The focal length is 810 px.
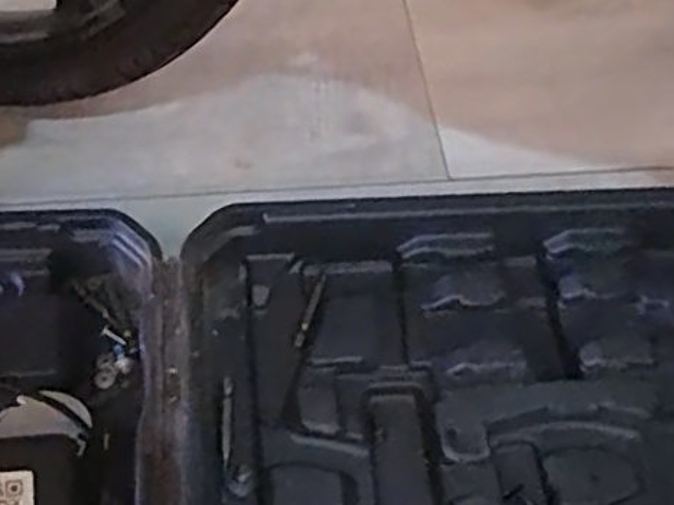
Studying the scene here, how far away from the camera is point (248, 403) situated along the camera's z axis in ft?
1.309

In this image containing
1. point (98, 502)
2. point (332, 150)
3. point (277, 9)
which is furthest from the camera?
point (277, 9)

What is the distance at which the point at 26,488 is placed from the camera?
319mm

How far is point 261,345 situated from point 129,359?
68 millimetres

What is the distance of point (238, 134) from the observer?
488 millimetres

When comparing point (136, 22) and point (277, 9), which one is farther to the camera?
point (277, 9)

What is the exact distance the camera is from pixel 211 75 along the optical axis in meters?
0.511

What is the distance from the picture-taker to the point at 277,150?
0.487m

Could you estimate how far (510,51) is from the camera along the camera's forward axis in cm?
55.8

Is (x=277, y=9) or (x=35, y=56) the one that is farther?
(x=277, y=9)

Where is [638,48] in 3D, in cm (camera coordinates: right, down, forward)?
(20.2, -13.7, 56.5)

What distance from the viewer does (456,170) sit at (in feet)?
1.622

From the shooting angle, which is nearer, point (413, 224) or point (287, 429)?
point (287, 429)

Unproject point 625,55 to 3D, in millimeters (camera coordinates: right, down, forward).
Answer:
(192, -131, 560)

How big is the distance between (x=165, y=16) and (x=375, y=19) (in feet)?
0.607

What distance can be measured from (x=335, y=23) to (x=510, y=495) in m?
0.327

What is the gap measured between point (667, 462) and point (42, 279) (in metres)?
0.320

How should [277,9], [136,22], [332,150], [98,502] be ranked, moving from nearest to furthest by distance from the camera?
[98,502] < [136,22] < [332,150] < [277,9]

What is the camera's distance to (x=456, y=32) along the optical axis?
561 millimetres

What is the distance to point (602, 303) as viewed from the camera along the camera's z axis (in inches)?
16.85

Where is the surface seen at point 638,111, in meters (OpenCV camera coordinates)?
(0.192, -0.090, 0.535)

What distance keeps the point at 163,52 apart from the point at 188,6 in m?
0.030

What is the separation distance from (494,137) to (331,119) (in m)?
0.101
